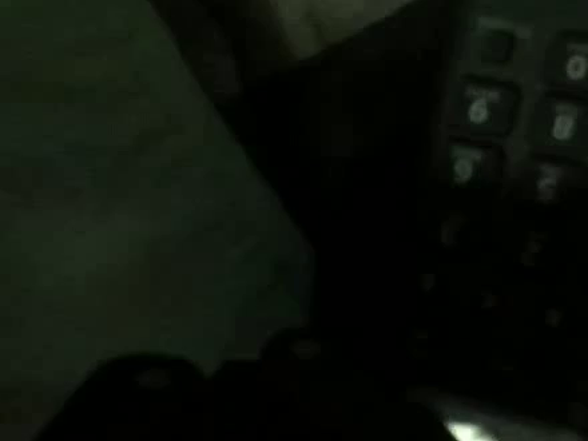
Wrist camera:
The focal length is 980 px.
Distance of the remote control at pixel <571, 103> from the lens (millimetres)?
139 millimetres
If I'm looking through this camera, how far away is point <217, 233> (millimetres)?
164 millimetres
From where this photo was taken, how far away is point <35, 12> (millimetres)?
153 millimetres
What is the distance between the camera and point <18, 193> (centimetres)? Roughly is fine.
15 centimetres
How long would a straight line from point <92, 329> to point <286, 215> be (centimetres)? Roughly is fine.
4 centimetres
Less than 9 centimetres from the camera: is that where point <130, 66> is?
no
